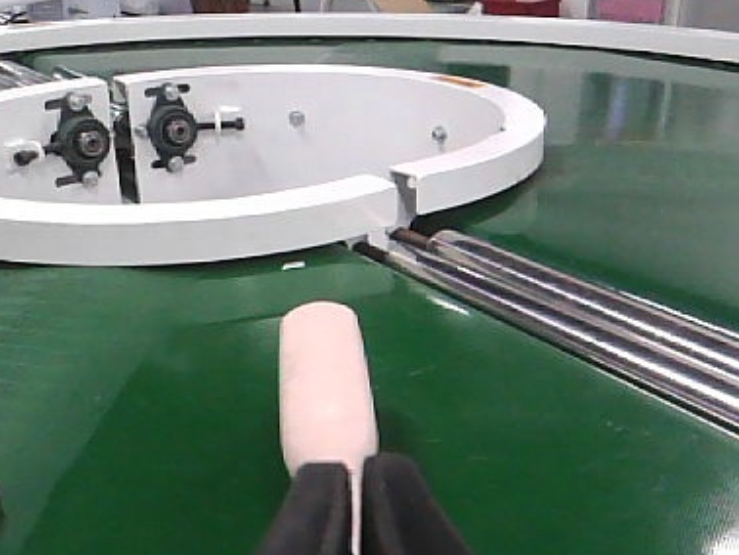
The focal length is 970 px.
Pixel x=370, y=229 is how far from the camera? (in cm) 72.4 centimeters
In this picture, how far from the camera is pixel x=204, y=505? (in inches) 16.7 inches
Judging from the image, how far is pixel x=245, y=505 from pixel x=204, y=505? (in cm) 1.8 centimeters
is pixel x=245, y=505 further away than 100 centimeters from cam nope
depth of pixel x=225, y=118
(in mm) 1195 millimeters
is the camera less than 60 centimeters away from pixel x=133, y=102 nope
